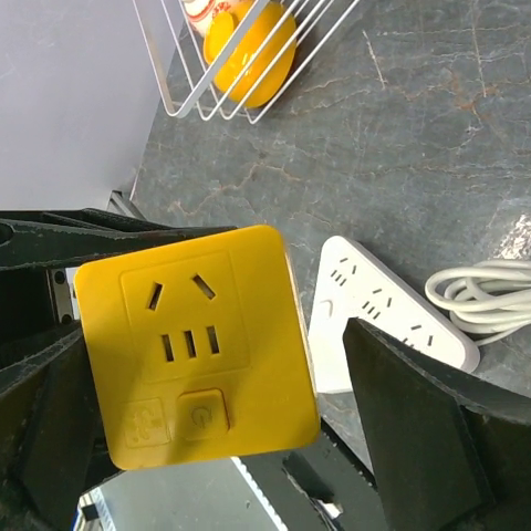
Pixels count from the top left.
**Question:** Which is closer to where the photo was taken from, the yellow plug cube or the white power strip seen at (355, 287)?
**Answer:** The yellow plug cube

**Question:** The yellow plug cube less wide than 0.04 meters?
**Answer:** No

